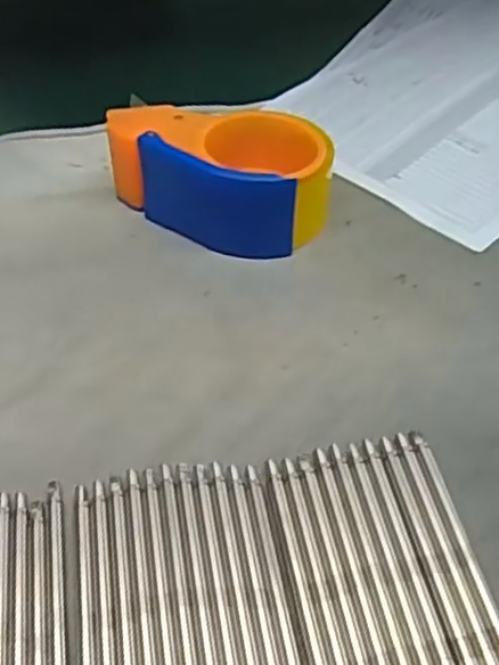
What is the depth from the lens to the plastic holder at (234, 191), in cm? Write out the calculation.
Edges: (112, 179), (330, 187)
Real span parallel to the image plane ≈ 13.6 cm
Apparent span = √((330 - 112)² + (187 - 179)²) = 218 px
Focal length ≈ 750 px
Depth = focal length × real span / apparent span = 750 × 13.6 / 218 = 46.8 cm
